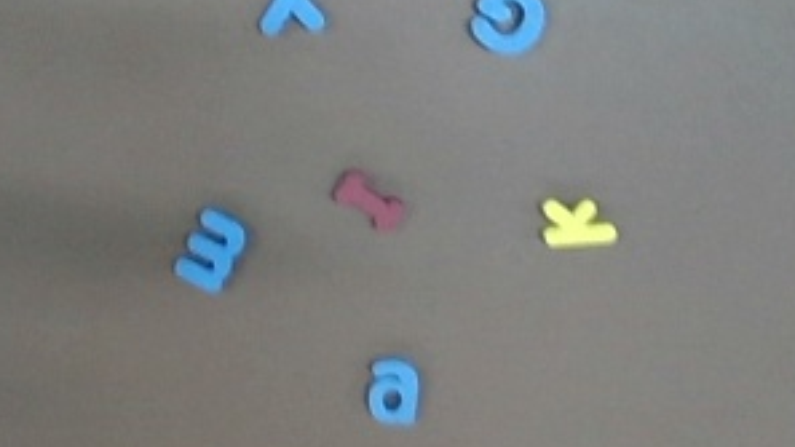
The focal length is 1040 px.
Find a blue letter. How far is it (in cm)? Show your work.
Position in the image: (509, 20)
Edges: (472, 18), (544, 18)
Size in the image = 544 − 472 = 72 px
Actual size ≈ 3.2 cm
Depth = focal length × actual size ÷ size in the image = 1040 × 3.2 ÷ 72 = 46.2 cm
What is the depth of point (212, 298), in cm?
50.8
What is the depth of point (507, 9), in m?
0.46
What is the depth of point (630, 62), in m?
0.47
